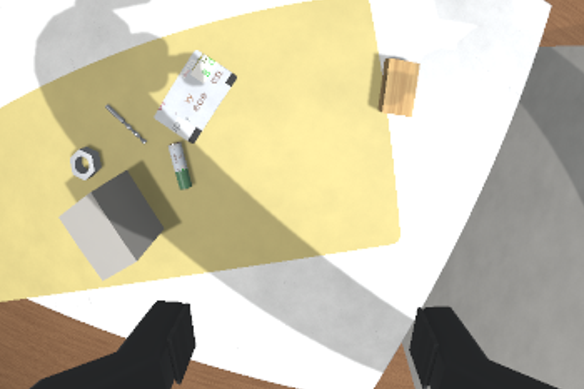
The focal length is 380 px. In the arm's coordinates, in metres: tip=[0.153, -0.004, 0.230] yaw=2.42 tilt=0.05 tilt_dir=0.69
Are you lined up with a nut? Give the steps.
Nut: at (79, 164)
Spot straight below the gripper: (309, 136)
Error right in the picture: about -0.266 m
Error up in the picture: about -0.023 m
Picture right, in the arm's axes = (cos(yaw), sin(yaw)) = (cos(2.42), sin(2.42)) = (-0.751, 0.661)
Picture up, in the arm's axes = (-sin(yaw), cos(yaw)) = (-0.661, -0.751)
Move = error right * picture right + error up * picture up = -0.266 * (-0.751, 0.661) + (-0.023) * (-0.661, -0.751) = (0.215, -0.159) m
Goal = tip + move = (0.153, -0.004) + (0.215, -0.159) = (0.368, -0.163) m
Distance to move = sqrt(0.215^2 + (-0.159)^2) = 0.267 m
Lined up (within 0.02 m)? 0.267 >= 0.02, so no
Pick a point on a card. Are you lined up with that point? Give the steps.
Card: at (194, 95)
Spot straight below the gripper: (309, 136)
Error right in the picture: about -0.119 m
Error up in the picture: about 0.043 m
Picture right, in the arm's axes = (cos(yaw), sin(yaw)) = (cos(2.42), sin(2.42)) = (-0.751, 0.661)
Picture up, in the arm's axes = (-sin(yaw), cos(yaw)) = (-0.661, -0.751)
Move = error right * picture right + error up * picture up = -0.119 * (-0.751, 0.661) + 0.043 * (-0.661, -0.751) = (0.061, -0.111) m
Goal = tip + move = (0.153, -0.004) + (0.061, -0.111) = (0.214, -0.115) m
Distance to move = sqrt(0.061^2 + (-0.111)^2) = 0.127 m
Lined up (within 0.02 m)? 0.127 >= 0.02, so no
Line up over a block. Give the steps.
Block: at (397, 87)
Spot straight below the gripper: (309, 136)
Error right in the picture: about 0.082 m
Error up in the picture: about 0.056 m
Picture right, in the arm's axes = (cos(yaw), sin(yaw)) = (cos(2.42), sin(2.42)) = (-0.751, 0.661)
Picture up, in the arm's axes = (-sin(yaw), cos(yaw)) = (-0.661, -0.751)
Move = error right * picture right + error up * picture up = 0.082 * (-0.751, 0.661) + 0.056 * (-0.661, -0.751) = (-0.099, 0.012) m
Goal = tip + move = (0.153, -0.004) + (-0.099, 0.012) = (0.054, 0.008) m
Distance to move = sqrt((-0.099)^2 + 0.012^2) = 0.100 m
Lined up to begin with (within 0.02 m)? 0.100 >= 0.02, so no
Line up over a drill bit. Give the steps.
Drill bit: at (124, 122)
Spot straight below the gripper: (309, 136)
Error right in the picture: about -0.200 m
Error up in the picture: about 0.020 m
Picture right, in the arm's axes = (cos(yaw), sin(yaw)) = (cos(2.42), sin(2.42)) = (-0.751, 0.661)
Picture up, in the arm's axes = (-sin(yaw), cos(yaw)) = (-0.661, -0.751)
Move = error right * picture right + error up * picture up = -0.200 * (-0.751, 0.661) + 0.020 * (-0.661, -0.751) = (0.137, -0.147) m
Goal = tip + move = (0.153, -0.004) + (0.137, -0.147) = (0.290, -0.151) m
Distance to move = sqrt(0.137^2 + (-0.147)^2) = 0.201 m
Lined up to begin with (within 0.02 m)? 0.201 >= 0.02, so no
